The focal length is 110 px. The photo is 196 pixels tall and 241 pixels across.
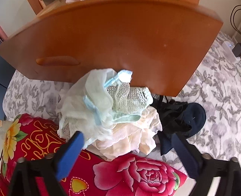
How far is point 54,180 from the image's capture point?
0.04 metres

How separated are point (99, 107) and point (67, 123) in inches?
2.26

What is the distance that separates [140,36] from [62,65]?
0.417ft

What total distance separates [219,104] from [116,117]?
13.32 inches

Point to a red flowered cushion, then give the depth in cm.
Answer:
(125,178), 12.7 cm

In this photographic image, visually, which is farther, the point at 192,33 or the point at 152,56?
the point at 152,56

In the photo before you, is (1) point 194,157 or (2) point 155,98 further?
(2) point 155,98

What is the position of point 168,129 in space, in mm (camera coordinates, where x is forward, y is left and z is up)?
(231, -107, -70)

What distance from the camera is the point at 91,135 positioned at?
0.13 meters

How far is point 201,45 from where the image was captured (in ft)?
0.23

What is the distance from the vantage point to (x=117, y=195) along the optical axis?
0.344 feet

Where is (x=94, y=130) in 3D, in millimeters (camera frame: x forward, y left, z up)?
(127, 31, -37)

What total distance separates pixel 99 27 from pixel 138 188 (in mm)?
189

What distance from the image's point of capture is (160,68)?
0.12 metres

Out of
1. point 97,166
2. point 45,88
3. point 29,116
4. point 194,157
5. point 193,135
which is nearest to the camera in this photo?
point 194,157

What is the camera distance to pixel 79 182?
112mm

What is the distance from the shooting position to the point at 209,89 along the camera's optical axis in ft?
0.94

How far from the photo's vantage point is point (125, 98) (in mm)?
157
